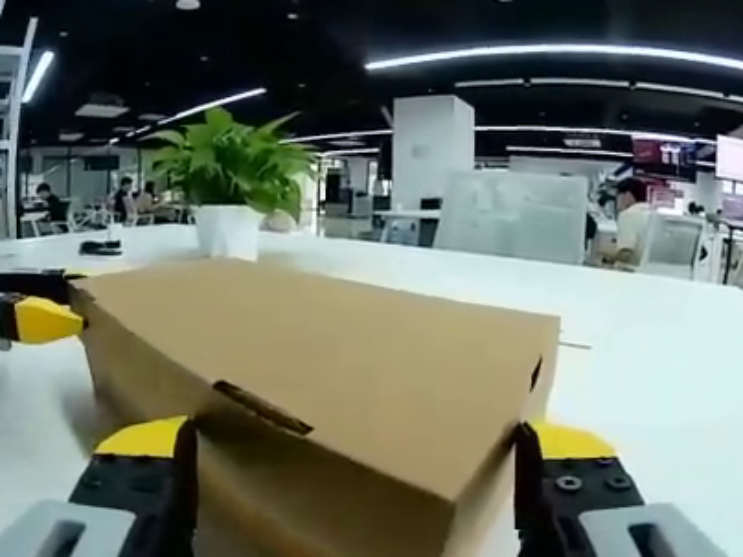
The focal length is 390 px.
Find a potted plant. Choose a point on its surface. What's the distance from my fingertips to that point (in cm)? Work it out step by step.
Where the fingertips would meet: pixel (373, 409), depth ≈ 12.8 cm
Potted plant: pixel (234, 170), depth ≈ 74.1 cm
Forward = object depth − fingertip depth = 74.1 − 12.8 = 61.3 cm
Right of the fingertips ≈ -22.5 cm
Down from the fingertips ≈ -21.7 cm
Total distance = √(forward² + right² + down²) = √(61.3² + (-22.5)² + (-21.7)²) = 68.8 cm
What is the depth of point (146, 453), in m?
0.082
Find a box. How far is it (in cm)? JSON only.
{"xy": [357, 409], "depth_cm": 10.1}
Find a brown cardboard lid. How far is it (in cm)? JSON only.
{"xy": [407, 383], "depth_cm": 11.5}
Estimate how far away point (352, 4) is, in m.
2.959
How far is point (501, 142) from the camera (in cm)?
532.0
